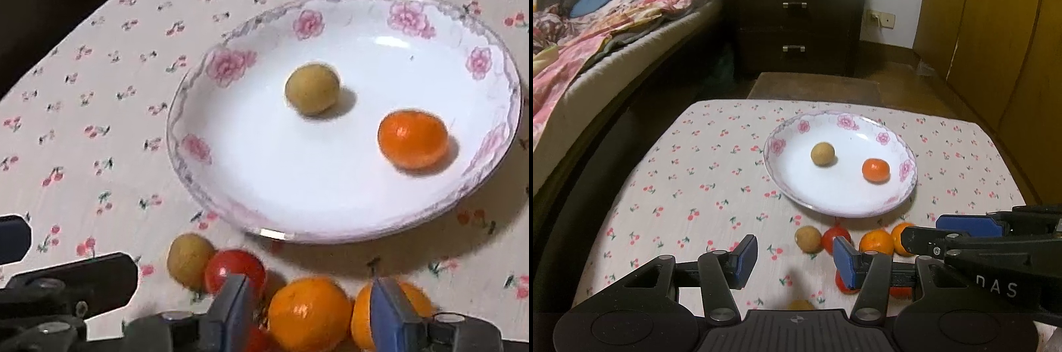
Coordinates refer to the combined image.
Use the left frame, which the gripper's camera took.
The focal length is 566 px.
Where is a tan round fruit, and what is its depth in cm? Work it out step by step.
Position in the image: (313, 88)
Opposite edges: (294, 70), (335, 111)
Apparent size = √((335 − 294)² + (111 − 70)²) = 58 px
Actual size ≈ 3.5 cm
Distance = focal length × actual size / apparent size = 566 × 3.5 / 58 = 34.2 cm
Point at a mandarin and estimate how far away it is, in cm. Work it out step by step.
Position in the image: (414, 139)
Opposite edges: (378, 140), (448, 140)
Apparent size = 448 − 378 = 70 px
Actual size ≈ 3.5 cm
Distance = focal length × actual size / apparent size = 566 × 3.5 / 70 = 28.3 cm
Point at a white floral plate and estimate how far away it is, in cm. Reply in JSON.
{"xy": [228, 187], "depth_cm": 28.9}
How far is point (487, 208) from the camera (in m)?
0.269
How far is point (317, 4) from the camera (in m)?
0.356
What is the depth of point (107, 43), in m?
0.431
